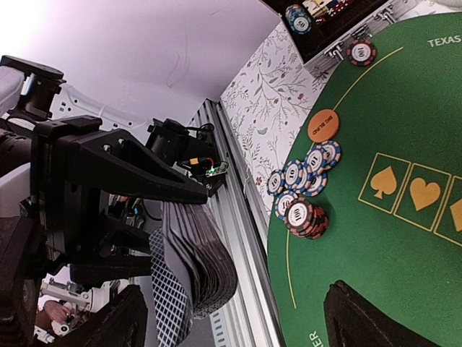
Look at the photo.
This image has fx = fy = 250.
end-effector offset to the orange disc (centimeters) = 12.0 to the right, 1.7 up and 23.6 forward
